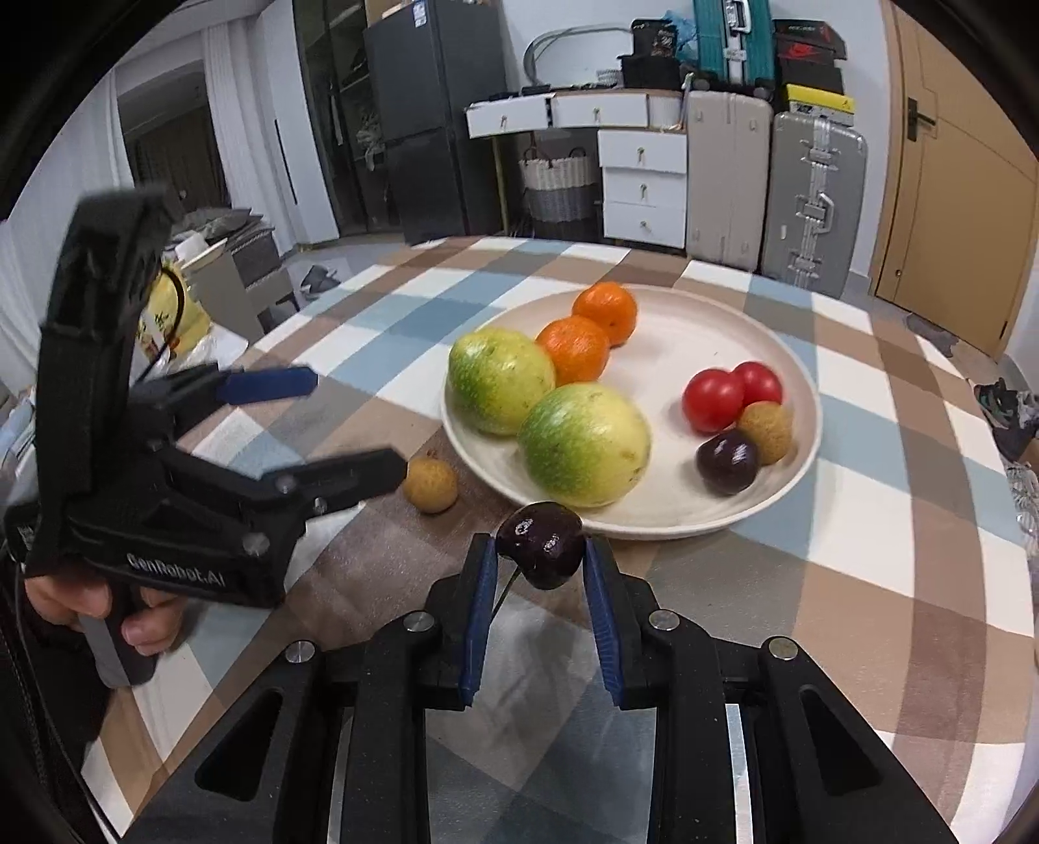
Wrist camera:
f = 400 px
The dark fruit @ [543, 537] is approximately 2.5 cm in width.
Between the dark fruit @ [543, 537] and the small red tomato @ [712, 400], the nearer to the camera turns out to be the dark fruit.
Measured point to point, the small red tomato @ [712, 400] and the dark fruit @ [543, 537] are 10.8 cm apart.
